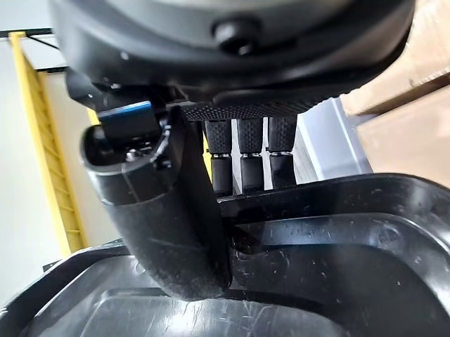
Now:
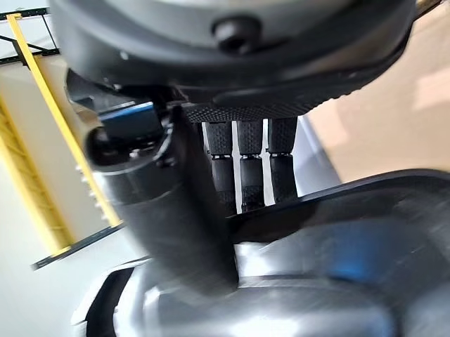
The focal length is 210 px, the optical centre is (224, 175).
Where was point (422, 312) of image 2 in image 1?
out of view
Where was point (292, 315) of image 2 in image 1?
out of view
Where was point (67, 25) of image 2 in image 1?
on the gripper
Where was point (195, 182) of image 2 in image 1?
on the gripper
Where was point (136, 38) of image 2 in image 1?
on the gripper
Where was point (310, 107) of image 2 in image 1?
on the gripper
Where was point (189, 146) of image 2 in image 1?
on the gripper
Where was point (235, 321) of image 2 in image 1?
out of view
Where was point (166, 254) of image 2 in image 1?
on the gripper
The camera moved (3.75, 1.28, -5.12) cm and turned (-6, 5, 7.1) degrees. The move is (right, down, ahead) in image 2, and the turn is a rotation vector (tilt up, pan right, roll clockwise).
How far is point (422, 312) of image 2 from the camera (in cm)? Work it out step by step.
In image 1: out of view, so can't triangulate
Estimated depth ≈ 8.1 cm
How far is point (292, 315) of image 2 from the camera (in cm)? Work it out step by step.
In image 1: out of view, so can't triangulate
Estimated depth ≈ 8.8 cm
